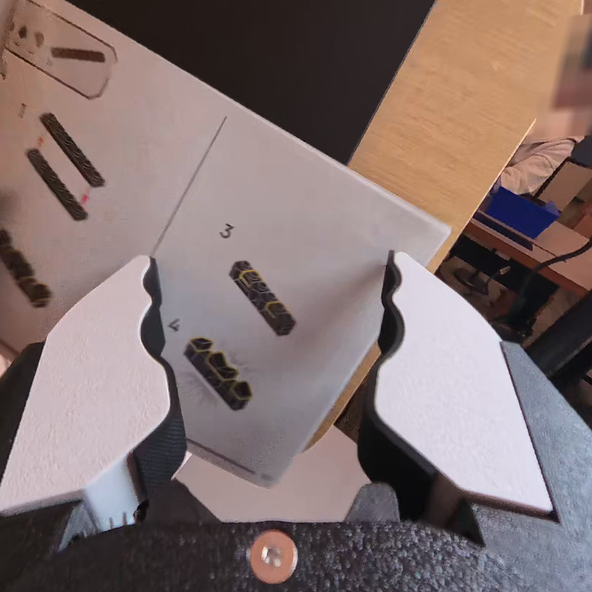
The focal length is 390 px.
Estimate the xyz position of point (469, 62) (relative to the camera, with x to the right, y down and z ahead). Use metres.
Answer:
(0.062, -0.084, 0.142)

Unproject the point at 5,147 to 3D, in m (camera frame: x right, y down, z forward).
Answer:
(-0.112, -0.057, 0.143)

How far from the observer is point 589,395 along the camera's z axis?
2.051m

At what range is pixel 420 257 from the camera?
14.3 cm

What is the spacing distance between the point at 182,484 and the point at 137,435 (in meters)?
0.275

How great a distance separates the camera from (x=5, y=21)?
13.7 centimetres

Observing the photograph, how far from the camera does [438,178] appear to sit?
15.4 cm

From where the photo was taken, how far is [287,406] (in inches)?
6.23

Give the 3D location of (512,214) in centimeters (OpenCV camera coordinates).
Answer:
(74.6, -28.4, 140.2)

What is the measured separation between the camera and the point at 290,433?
161 mm

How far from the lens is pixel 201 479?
1.042ft

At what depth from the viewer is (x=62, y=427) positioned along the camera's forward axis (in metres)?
0.068

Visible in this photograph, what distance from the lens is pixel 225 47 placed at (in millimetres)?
141

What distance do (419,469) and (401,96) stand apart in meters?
0.131
